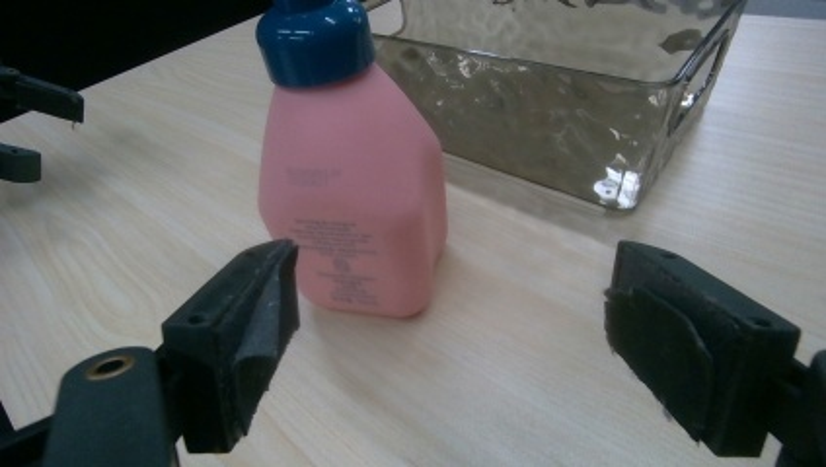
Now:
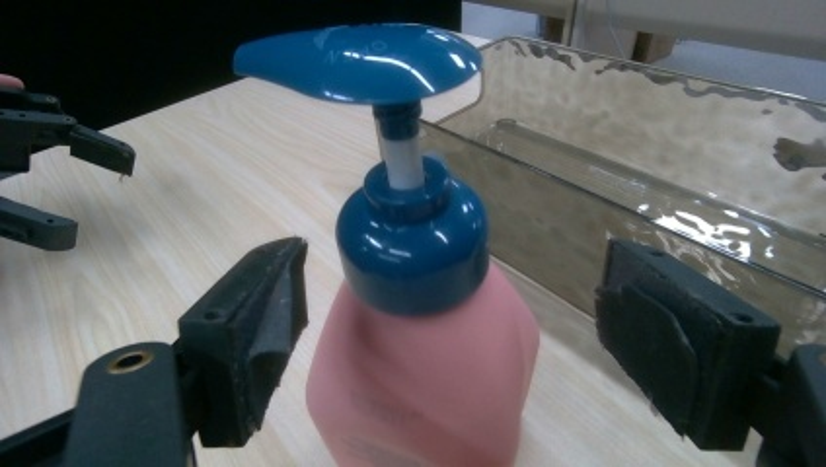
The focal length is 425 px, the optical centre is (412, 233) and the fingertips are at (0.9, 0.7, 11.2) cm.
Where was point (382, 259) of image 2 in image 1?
[292, 40]
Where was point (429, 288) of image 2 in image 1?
[327, 59]
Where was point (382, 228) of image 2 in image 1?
[290, 19]
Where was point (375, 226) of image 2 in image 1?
[286, 19]
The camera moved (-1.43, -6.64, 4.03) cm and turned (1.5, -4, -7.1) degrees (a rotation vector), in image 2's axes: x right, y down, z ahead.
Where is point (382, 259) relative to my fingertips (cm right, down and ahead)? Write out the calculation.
Match in image 1: (292, 40)
Lens distortion: small
Without the rotation = (292, 40) rotated by (-1.5, 4, 7.1) degrees = (348, 45)
Disparity in y = 45 - 259 = -214 px
Pixels from centre = 45 - 233 = -188 px
Depth = (focal length * move down - pixels from centre * move ahead) / disparity = (425 * (-6.64) - (-188) * 4.03) / (-214) = (-2822 - (-757.64)) / (-214) = -2064.36 / (-214) = 9.6 cm
Right of the camera = (x - centre x) * depth / focal length = (382 - 412) * 9.6 / 425 = -0.7 cm
Down from the camera = (y - centre y) * depth / focal length = (259 - 233) * 9.6 / 425 = 0.6 cm
Offset = (right, down, depth) - fingertips = (-0.7, 0.6, 9.6) - (0.9, 0.7, 11.2) = (-1.6, -0.1, -1.6) cm
Would the fingertips close on that exact spot? yes
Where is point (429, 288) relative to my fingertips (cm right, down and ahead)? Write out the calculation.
Match in image 1: (327, 59)
Lens distortion: small
Without the rotation = (327, 59) rotated by (-1.5, 4, 7.1) degrees = (379, 66)
Disparity in y = 66 - 288 = -222 px
Pixels from centre = 66 - 233 = -167 px
Depth = (focal length * move down - pixels from centre * move ahead) / disparity = (425 * (-6.64) - (-167) * 4.03) / (-222) = (-2822 - (-673.01)) / (-222) = -2148.99 / (-222) = 9.7 cm
Right of the camera = (x - centre x) * depth / focal length = (429 - 412) * 9.7 / 425 = 0.4 cm
Down from the camera = (y - centre y) * depth / focal length = (288 - 233) * 9.7 / 425 = 1.3 cm
Offset = (right, down, depth) - fingertips = (0.4, 1.3, 9.7) - (0.9, 0.7, 11.2) = (-0.5, 0.6, -1.5) cm
Would the fingertips close on that exact spot? yes
